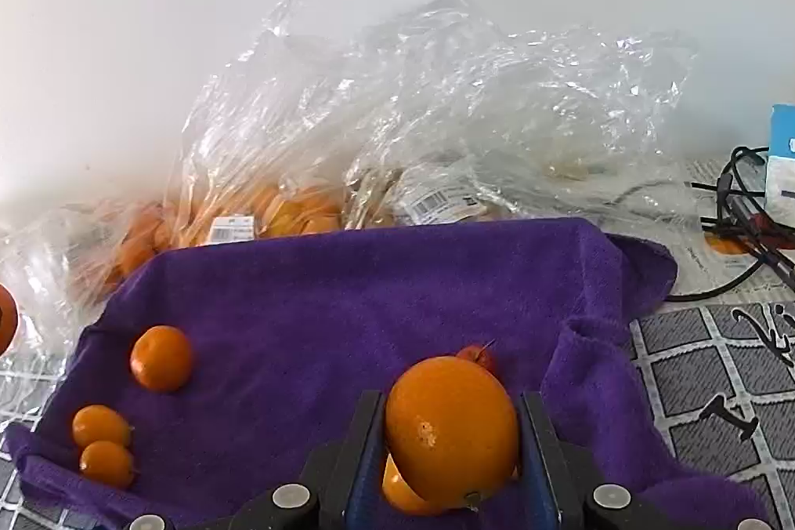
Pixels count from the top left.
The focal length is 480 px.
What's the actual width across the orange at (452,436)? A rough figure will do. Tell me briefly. About 0.03 m.
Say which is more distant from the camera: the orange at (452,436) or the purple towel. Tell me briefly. Looks like the purple towel.
